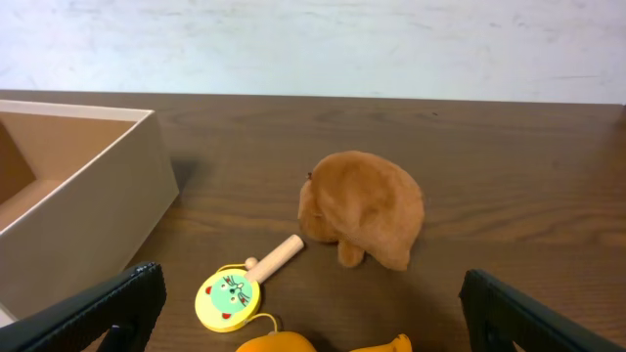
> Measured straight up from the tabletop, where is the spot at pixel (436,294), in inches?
0.0 in
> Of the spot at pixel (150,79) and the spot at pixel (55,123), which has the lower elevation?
The spot at pixel (150,79)
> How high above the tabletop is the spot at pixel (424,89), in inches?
0.6 in
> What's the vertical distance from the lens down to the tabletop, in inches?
9.0 in
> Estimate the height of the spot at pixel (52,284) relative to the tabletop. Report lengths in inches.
1.6 in
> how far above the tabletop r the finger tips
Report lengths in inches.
5.7 in
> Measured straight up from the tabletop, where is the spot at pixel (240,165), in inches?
0.0 in
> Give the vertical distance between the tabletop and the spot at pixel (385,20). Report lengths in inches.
5.1 in
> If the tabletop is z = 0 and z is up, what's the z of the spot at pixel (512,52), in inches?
3.3 in
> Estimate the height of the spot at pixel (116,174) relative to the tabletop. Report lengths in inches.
3.0 in
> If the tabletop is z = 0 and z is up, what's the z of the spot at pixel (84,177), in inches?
3.7 in
